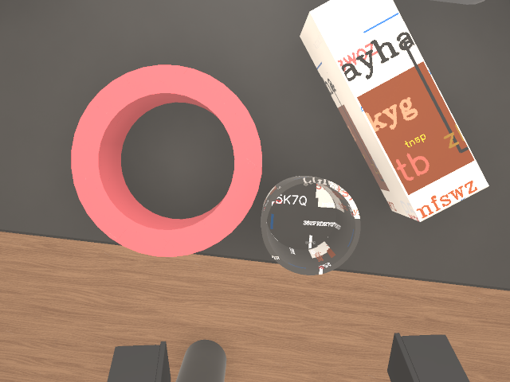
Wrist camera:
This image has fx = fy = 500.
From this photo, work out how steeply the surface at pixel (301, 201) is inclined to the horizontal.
Around 0 degrees.
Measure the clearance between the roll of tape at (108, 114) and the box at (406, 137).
Around 0.053 metres.
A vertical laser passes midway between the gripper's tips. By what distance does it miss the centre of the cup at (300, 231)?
Around 0.026 metres.
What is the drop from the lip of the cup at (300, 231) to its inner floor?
Around 0.052 metres.
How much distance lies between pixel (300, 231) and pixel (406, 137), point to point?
Around 0.090 metres.
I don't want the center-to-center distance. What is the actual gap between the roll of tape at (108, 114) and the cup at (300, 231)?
Around 0.007 metres.
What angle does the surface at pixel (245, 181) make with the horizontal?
Around 0 degrees.
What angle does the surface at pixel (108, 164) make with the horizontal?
Around 90 degrees.
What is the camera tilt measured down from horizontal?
Around 86 degrees.
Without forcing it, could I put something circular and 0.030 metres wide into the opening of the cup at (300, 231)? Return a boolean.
True
